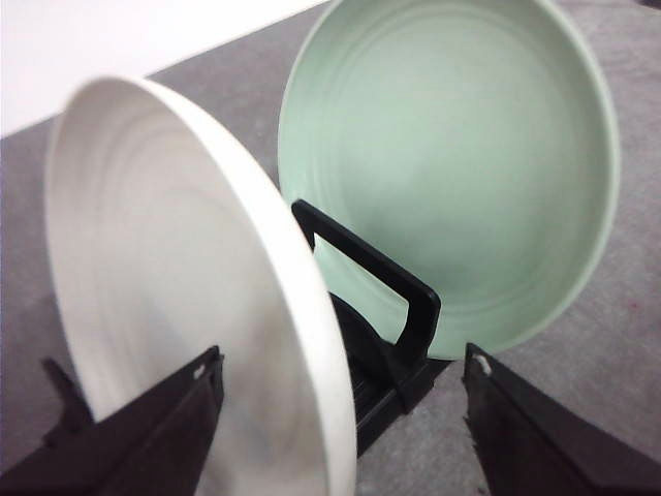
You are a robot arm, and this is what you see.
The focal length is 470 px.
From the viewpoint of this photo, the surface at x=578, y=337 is 299 mm away.
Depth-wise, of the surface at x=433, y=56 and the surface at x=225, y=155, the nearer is the surface at x=225, y=155.
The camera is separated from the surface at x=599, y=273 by 332 mm.
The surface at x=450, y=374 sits 285 mm from the camera.
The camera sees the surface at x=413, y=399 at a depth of 267 mm.
